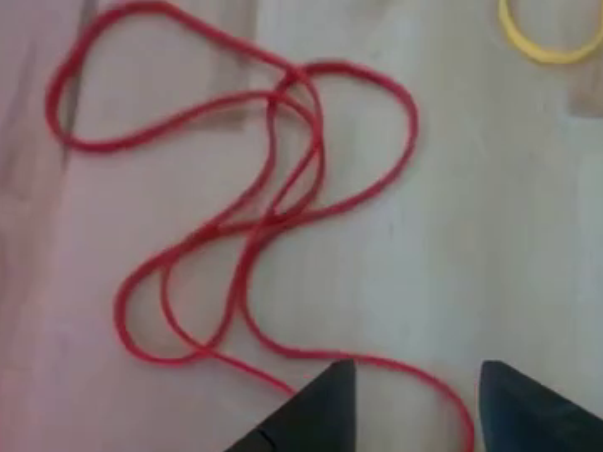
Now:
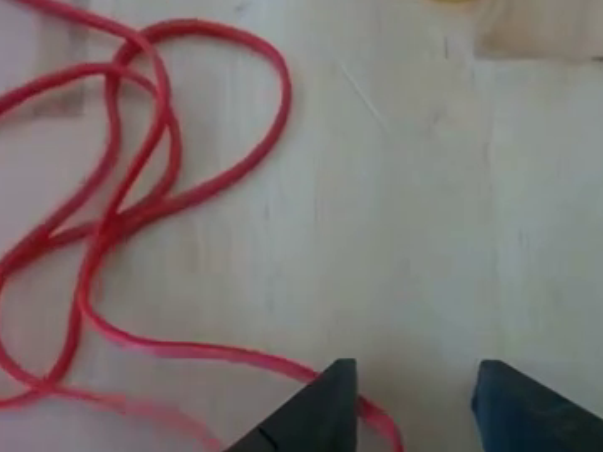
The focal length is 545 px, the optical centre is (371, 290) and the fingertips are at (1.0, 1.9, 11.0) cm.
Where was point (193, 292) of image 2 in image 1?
[326, 290]
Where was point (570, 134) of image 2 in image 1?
out of view
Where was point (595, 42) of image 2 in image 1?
out of view
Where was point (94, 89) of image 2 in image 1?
[256, 110]
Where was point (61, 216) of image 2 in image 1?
[229, 212]
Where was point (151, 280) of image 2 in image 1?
[293, 275]
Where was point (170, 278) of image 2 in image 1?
[308, 276]
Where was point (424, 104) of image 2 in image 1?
[523, 148]
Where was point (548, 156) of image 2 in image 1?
out of view
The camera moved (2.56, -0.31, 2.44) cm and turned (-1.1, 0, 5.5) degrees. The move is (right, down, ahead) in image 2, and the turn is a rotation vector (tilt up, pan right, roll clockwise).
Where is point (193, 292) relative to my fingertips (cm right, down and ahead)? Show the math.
Same point in image 1: (326, 290)
Lens distortion: small
Without the rotation = (326, 290) rotated by (1.1, 0, -5.5) degrees = (326, 284)
Parallax in x = 326 - 193 = 133 px
Pixels from centre = 326 - 371 = -45 px
Depth = (focal length * move right - pixels from centre * move ahead) / parallax = (545 * 2.56 - (-45) * 2.44) / 133 = (1395.2 - (-109.8)) / 133 = 1505 / 133 = 11.3 cm
Right of the camera = (x - centre x) * depth / focal length = (193 - 371) * 11.3 / 545 = -3.7 cm
Down from the camera = (y - centre y) * depth / focal length = (292 - 290) * 11.3 / 545 = 0.0 cm
Offset = (right, down, depth) - fingertips = (-3.7, 0.0, 11.3) - (1.0, 1.9, 11.0) = (-4.7, -1.9, 0.3) cm
Between the fingers? maybe
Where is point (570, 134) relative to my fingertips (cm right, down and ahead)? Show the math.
Same point in image 1: out of view, so can't triangulate
Depth ≈ 12.1 cm
Right of the camera = (x - centre x) * depth / focal length = (570 - 371) * 12.1 / 545 = 4.4 cm
Down from the camera = (y - centre y) * depth / focal length = (134 - 290) * 12.1 / 545 = -3.5 cm
Offset = (right, down, depth) - fingertips = (4.4, -3.5, 12.1) - (1.0, 1.9, 11.0) = (3.4, -5.4, 1.1) cm
Between the fingers? no
